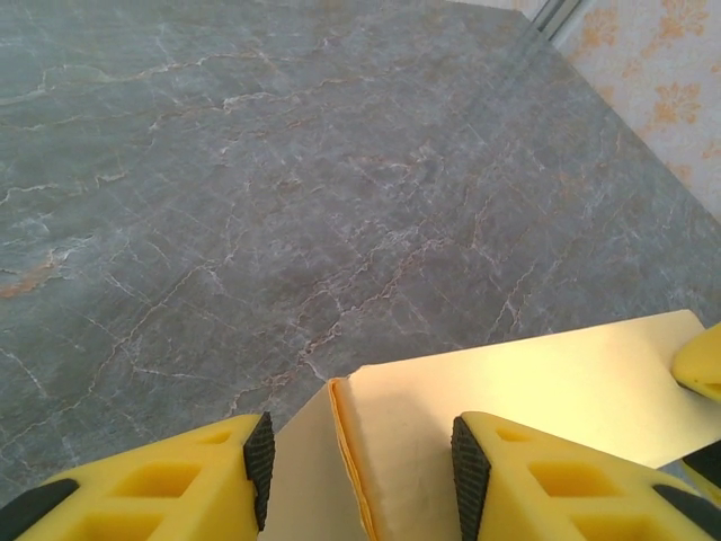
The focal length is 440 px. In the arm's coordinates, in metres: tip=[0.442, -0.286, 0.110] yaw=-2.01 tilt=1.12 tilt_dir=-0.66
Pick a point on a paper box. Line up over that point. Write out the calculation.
Paper box: pixel (364, 472)
Where the gripper would land: (360, 435)
Offset right in the picture ≈ -0.002 m
Offset up in the picture ≈ -0.008 m
Picture right, in the arm's axes = (cos(yaw), sin(yaw)) = (cos(-2.01), sin(-2.01)) = (-0.425, -0.905)
Picture up, in the arm's axes = (-sin(yaw), cos(yaw)) = (0.905, -0.425)
Move = offset right * picture right + offset up * picture up = -0.002 * (-0.425, -0.905) + (-0.008) * (0.905, -0.425) = (-0.006, 0.005) m
New position = tip + move = (0.442, -0.286) + (-0.006, 0.005) = (0.436, -0.281) m
Distance to move = sqrt((-0.006)^2 + 0.005^2) = 0.008 m
Lined up before moving (within 0.02 m)? 0.008 < 0.02, so yes
